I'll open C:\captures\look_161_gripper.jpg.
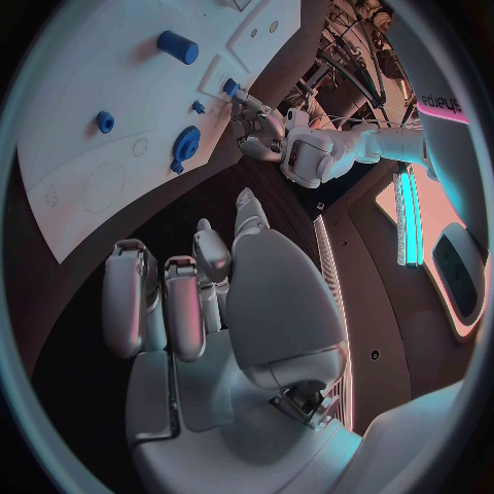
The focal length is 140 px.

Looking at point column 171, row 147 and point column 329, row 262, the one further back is point column 329, row 262.
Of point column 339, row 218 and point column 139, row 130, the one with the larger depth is point column 339, row 218.
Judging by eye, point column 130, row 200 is 18.0 centimeters from the camera.
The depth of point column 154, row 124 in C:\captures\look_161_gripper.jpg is 12.8 centimeters.
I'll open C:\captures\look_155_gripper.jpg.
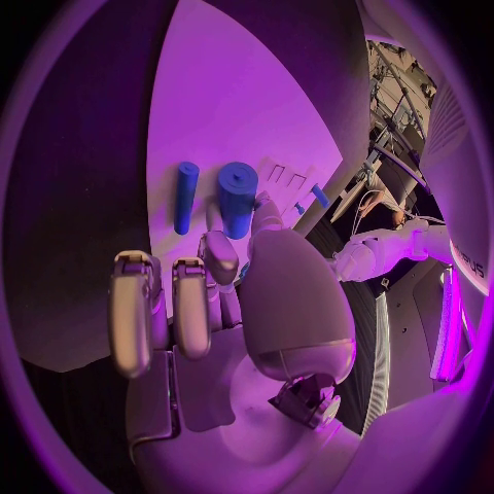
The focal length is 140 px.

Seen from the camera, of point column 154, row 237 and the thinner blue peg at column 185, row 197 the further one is point column 154, row 237.
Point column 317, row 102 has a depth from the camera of 11.2 centimeters.
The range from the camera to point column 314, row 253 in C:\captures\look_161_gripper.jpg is 208.9 centimeters.
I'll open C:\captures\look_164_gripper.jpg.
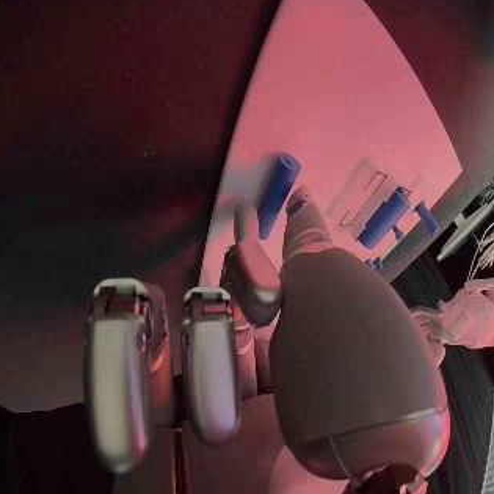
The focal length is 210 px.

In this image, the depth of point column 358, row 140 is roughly 13.2 centimeters.
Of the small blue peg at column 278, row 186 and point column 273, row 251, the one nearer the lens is the small blue peg at column 278, row 186.
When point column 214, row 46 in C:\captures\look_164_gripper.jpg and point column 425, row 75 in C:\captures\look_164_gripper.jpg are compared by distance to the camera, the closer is point column 214, row 46 in C:\captures\look_164_gripper.jpg.
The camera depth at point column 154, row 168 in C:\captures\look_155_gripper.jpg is 7.6 centimeters.
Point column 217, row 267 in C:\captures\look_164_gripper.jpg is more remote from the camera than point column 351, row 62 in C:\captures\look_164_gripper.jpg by 8.2 centimeters.
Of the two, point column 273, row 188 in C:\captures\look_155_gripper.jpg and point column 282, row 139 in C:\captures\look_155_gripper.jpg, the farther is point column 273, row 188 in C:\captures\look_155_gripper.jpg.
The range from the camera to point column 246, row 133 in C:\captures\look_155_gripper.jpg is 10.1 centimeters.
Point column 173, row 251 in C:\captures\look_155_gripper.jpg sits 14.2 centimeters from the camera.
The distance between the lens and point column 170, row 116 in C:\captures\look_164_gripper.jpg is 9.0 centimeters.
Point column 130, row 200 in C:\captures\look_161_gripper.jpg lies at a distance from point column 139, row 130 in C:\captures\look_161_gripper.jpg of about 10.5 centimeters.
